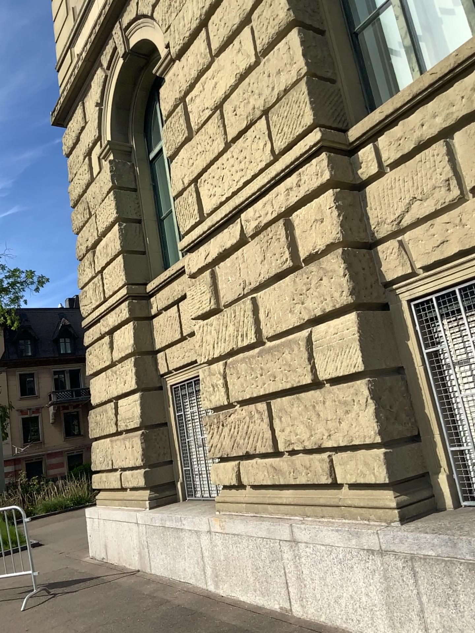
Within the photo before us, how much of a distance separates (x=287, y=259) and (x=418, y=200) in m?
1.21

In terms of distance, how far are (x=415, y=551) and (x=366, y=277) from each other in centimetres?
192

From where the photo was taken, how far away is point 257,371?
483cm

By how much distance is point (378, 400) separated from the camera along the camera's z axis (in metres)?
3.86

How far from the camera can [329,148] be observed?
436 centimetres

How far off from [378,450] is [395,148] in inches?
88.8

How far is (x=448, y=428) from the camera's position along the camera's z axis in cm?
384

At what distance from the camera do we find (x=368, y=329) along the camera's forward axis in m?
3.97

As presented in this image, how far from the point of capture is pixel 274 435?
463 centimetres

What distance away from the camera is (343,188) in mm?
4289

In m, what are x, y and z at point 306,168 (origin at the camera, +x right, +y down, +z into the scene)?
(0.61, -1.22, 4.54)

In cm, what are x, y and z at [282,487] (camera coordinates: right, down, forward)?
(39, 153, 455)

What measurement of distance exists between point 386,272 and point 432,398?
3.33ft

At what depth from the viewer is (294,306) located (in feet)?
14.6

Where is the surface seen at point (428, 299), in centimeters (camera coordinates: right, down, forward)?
(141, -8, 388)

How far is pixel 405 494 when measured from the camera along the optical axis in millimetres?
3654

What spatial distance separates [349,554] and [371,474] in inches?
22.9
